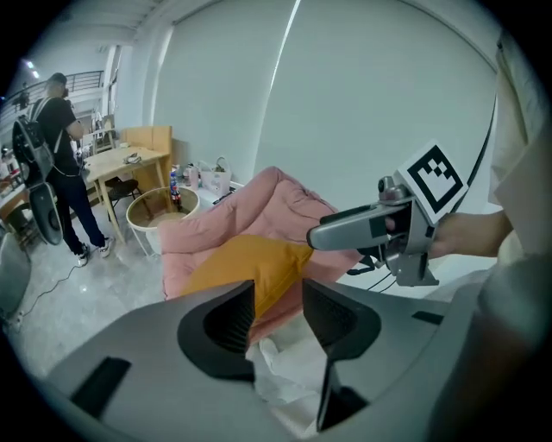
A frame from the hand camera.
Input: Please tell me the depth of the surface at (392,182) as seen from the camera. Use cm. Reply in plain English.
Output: Along the camera's viewing axis, the surface at (392,182) is 13.0 centimeters out.
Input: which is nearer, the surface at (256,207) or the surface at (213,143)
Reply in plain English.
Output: Of the surface at (256,207) and the surface at (213,143), the shallower in depth is the surface at (256,207).
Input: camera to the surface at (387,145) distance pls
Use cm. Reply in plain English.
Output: The distance between the camera and the surface at (387,145) comes out to 62.7 centimeters.
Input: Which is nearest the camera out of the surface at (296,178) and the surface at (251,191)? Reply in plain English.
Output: Measured from the camera, the closer of the surface at (296,178) and the surface at (251,191) is the surface at (251,191).
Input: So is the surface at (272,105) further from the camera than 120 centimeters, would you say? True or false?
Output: false
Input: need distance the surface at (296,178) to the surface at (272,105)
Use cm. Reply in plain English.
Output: From the surface at (296,178) to the surface at (272,105) it is 55.6 centimeters.
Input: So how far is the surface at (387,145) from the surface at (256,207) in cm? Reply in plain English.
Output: The distance separating the surface at (387,145) and the surface at (256,207) is roughly 92.4 centimeters.
